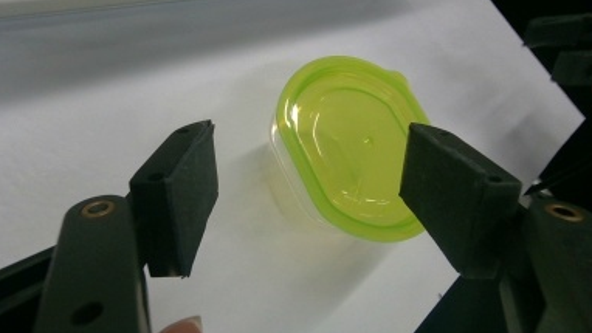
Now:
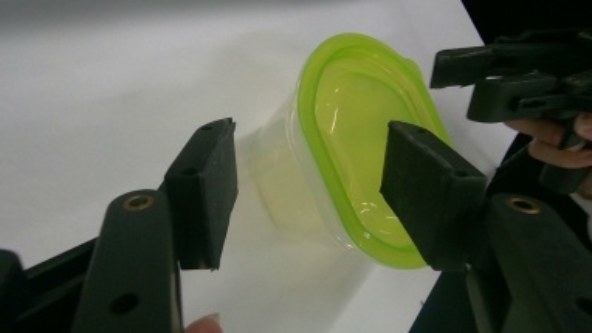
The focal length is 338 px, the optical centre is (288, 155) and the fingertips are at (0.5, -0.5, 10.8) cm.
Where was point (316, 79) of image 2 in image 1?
[294, 95]
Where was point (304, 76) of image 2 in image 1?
[283, 93]
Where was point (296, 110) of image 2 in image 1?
[276, 124]
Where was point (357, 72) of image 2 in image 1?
[339, 85]
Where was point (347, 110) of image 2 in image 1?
[329, 118]
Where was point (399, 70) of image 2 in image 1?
[382, 81]
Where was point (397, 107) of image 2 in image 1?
[383, 112]
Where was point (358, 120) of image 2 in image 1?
[343, 124]
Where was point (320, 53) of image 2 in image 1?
[299, 75]
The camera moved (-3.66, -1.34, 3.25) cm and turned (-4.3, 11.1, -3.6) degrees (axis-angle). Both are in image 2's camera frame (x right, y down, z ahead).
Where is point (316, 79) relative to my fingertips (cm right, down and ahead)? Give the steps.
In image 1: (294, 95)
Lens distortion: small
Corrected for the turn = (294, 95) rotated by (4.3, -11.1, 3.6) degrees = (232, 66)
Shift in x = 232 - 316 = -84 px
Pixels from centre = 232 - 288 = -56 px
Depth = (focal length * move right - pixels from centre * move ahead) / shift = (338 * (-3.66) - (-56) * 3.25) / (-84) = (-1237.08 - (-182)) / (-84) = -1055.08 / (-84) = 12.6 cm
Right of the camera = (x - centre x) * depth / focal length = (316 - 288) * 12.6 / 338 = 1.0 cm
Down from the camera = (y - centre y) * depth / focal length = (79 - 155) * 12.6 / 338 = -2.8 cm
Offset = (right, down, depth) - fingertips = (1.0, -2.8, 12.6) - (0.5, -0.5, 10.8) = (0.5, -2.3, 1.8) cm
Would closing now pinch that exact spot? no
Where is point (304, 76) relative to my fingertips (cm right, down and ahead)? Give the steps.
In image 1: (283, 93)
Lens distortion: small
Corrected for the turn = (283, 93) rotated by (4.3, -11.1, 3.6) degrees = (221, 62)
Shift in x = 221 - 304 = -83 px
Pixels from centre = 221 - 288 = -67 px
Depth = (focal length * move right - pixels from centre * move ahead) / shift = (338 * (-3.66) - (-67) * 3.25) / (-83) = (-1237.08 - (-217.75)) / (-83) = -1019.33 / (-83) = 12.3 cm
Right of the camera = (x - centre x) * depth / focal length = (304 - 288) * 12.3 / 338 = 0.6 cm
Down from the camera = (y - centre y) * depth / focal length = (76 - 155) * 12.3 / 338 = -2.9 cm
Offset = (right, down, depth) - fingertips = (0.6, -2.9, 12.3) - (0.5, -0.5, 10.8) = (0.1, -2.4, 1.5) cm
Would closing now pinch that exact spot? no
